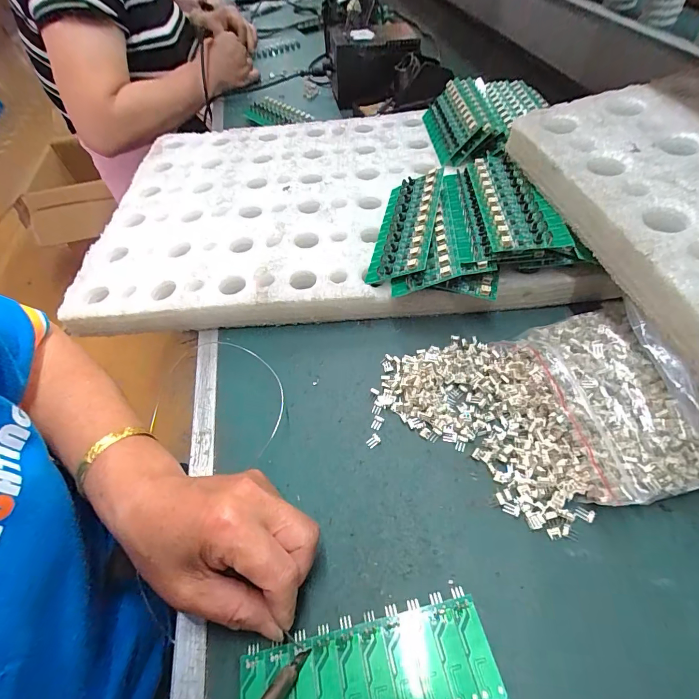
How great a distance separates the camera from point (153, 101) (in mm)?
687

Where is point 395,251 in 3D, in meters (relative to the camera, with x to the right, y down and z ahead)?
(0.043, -0.092, 0.354)

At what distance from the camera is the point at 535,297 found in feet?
1.143

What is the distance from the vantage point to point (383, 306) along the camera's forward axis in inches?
13.92

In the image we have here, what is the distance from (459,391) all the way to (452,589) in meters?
0.141

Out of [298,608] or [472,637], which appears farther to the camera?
[298,608]

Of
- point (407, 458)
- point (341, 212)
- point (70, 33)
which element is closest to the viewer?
point (407, 458)

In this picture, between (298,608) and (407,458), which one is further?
(407,458)

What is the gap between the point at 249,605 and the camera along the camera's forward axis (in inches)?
8.27

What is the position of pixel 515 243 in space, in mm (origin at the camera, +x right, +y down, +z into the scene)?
(135, -86, 309)

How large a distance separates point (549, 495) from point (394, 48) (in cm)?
72.5

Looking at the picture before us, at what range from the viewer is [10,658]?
0.622 ft

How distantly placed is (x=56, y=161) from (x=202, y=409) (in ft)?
6.307

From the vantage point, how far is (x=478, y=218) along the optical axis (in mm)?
352

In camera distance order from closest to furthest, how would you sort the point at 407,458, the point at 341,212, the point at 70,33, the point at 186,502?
the point at 186,502
the point at 407,458
the point at 341,212
the point at 70,33

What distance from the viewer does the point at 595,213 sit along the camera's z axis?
0.286m

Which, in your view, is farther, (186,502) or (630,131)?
(630,131)

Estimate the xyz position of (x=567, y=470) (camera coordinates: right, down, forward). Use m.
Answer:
(0.150, 0.083, 0.260)

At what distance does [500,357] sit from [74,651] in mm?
356

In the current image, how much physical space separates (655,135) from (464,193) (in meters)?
0.154

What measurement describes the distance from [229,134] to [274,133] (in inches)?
2.76

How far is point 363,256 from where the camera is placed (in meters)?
0.376

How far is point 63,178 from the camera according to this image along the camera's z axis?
5.426 ft
